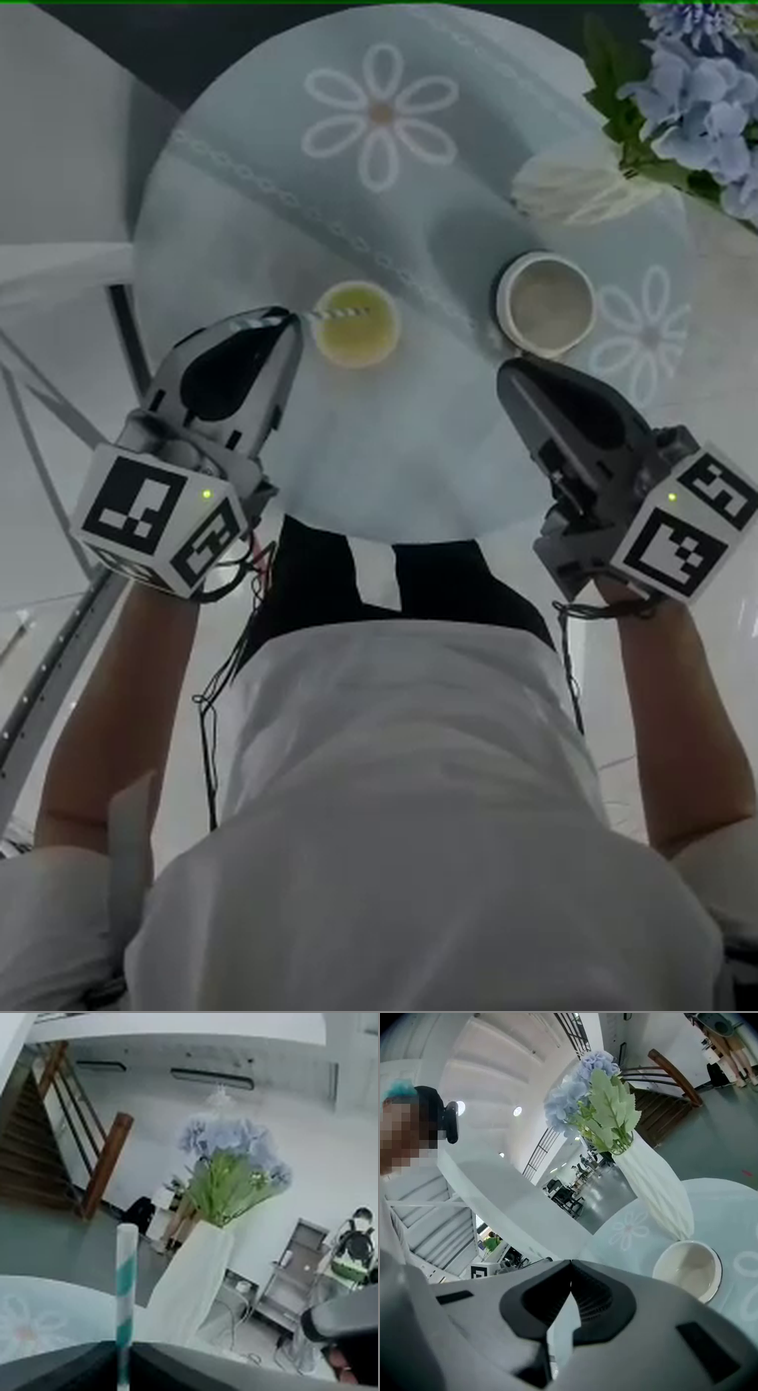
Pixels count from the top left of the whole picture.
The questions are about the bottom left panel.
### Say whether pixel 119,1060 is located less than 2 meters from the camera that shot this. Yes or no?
no

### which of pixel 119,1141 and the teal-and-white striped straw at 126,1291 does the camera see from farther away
pixel 119,1141

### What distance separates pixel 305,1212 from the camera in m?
3.08 meters

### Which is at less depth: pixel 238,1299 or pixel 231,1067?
pixel 238,1299

